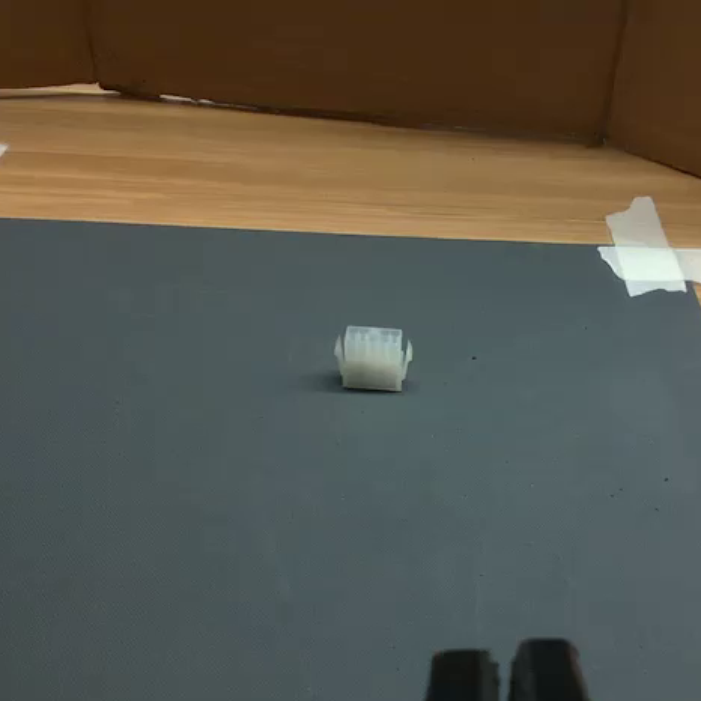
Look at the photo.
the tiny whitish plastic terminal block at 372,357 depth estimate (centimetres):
36.5
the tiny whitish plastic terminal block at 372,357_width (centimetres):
3.0
